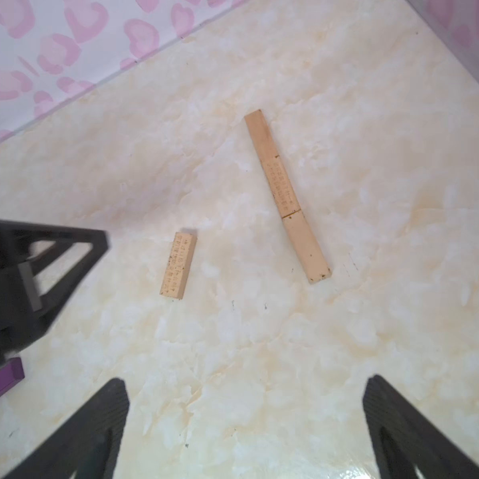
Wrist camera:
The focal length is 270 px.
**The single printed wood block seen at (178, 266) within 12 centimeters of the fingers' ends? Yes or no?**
No.

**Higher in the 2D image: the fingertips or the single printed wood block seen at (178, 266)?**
The single printed wood block seen at (178, 266).

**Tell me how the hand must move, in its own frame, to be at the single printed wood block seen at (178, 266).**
Left by 7.8 centimeters; down by 8.5 centimeters; forward by 21.7 centimeters.

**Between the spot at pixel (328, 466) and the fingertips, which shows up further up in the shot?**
The fingertips.

